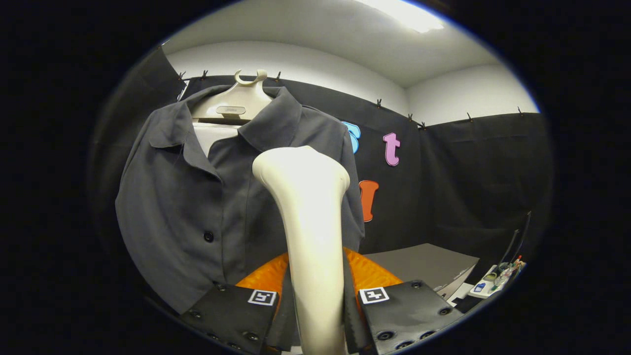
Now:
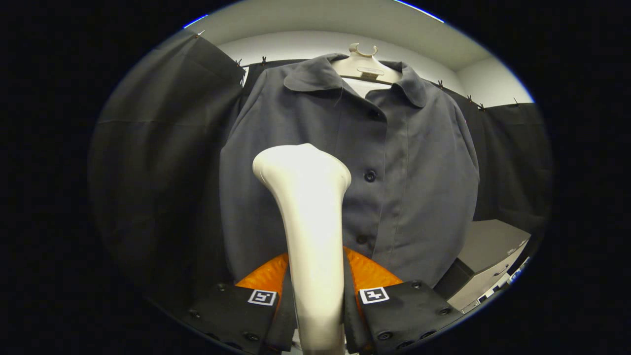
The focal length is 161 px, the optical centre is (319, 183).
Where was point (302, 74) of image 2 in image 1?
[167, 122]
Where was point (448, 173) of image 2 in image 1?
hidden
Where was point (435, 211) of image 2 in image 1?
hidden
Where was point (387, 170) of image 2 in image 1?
[216, 233]
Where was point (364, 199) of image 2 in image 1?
[199, 257]
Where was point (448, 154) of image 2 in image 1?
hidden
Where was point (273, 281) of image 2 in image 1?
on the gripper
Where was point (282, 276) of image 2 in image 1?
on the gripper
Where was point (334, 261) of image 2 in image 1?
on the gripper
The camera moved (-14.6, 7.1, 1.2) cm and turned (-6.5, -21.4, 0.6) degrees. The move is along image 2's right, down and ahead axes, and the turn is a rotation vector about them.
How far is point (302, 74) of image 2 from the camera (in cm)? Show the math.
In image 1: (167, 122)
Lens distortion: too large to triangulate
Depth ≈ 19.7 cm
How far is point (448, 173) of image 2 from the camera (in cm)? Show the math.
In image 1: hidden, so can't triangulate
Depth ≈ 19.0 cm
